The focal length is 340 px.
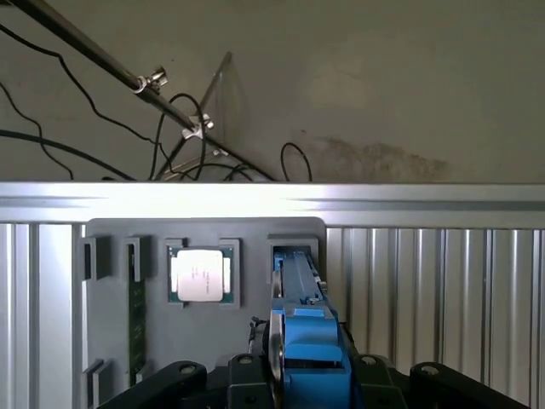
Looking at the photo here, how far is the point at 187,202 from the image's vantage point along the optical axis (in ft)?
0.95

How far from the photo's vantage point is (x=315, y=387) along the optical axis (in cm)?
9.2

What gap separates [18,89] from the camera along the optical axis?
118.5 cm

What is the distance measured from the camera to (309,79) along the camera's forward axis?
3.735ft

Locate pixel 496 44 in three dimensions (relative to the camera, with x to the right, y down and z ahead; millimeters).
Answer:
(756, -550, 1113)

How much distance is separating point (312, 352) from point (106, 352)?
10.28 inches

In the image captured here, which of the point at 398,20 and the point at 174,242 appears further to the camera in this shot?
the point at 398,20

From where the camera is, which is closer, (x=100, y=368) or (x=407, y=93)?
(x=100, y=368)

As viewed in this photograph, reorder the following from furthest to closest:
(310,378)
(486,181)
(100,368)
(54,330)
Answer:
(486,181) → (54,330) → (100,368) → (310,378)

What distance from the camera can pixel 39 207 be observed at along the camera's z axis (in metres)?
0.30

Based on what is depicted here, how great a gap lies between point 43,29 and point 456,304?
1514mm

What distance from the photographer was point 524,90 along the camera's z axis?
3.614 ft

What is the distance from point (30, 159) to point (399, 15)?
4.553ft

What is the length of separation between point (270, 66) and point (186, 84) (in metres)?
0.30

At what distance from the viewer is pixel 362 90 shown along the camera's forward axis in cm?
113.1

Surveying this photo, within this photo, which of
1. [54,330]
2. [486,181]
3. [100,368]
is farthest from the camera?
[486,181]

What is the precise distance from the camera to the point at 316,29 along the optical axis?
114.1cm

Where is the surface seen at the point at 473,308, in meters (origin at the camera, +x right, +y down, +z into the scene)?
(0.172, 0.085, 0.282)

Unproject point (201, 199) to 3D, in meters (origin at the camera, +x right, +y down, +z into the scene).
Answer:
(-0.061, -0.007, 0.290)

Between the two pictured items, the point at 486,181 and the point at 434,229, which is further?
the point at 486,181

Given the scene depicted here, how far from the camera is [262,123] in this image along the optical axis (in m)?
1.14

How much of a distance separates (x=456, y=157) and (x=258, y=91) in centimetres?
70.2

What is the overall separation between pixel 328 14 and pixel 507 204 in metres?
1.09
